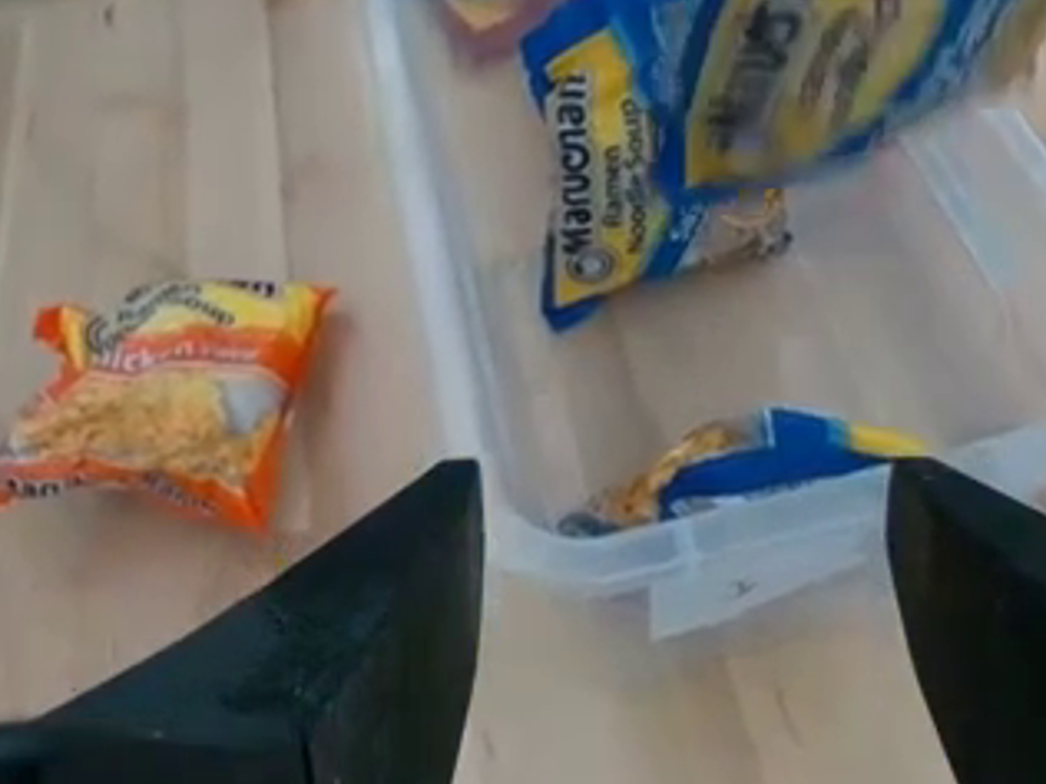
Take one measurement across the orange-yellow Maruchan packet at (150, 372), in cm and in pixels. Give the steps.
Physical size: about 8.3 cm
Edges: (143, 495), (155, 287)
Size in the image = sqrt((155 - 143)^2 + (495 - 287)^2) = 208 px
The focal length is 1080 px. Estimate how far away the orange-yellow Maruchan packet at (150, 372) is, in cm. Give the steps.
Distance from the camera = focal length * physical size / size in the image = 1080 * 8.3 / 208 = 43.1 cm
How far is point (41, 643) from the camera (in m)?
0.40
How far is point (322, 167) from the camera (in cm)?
53.9
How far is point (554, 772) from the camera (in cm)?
36.2
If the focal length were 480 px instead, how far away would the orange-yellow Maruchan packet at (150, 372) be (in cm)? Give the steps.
Distance from the camera = focal length * physical size / size in the image = 480 * 8.3 / 208 = 19.2 cm
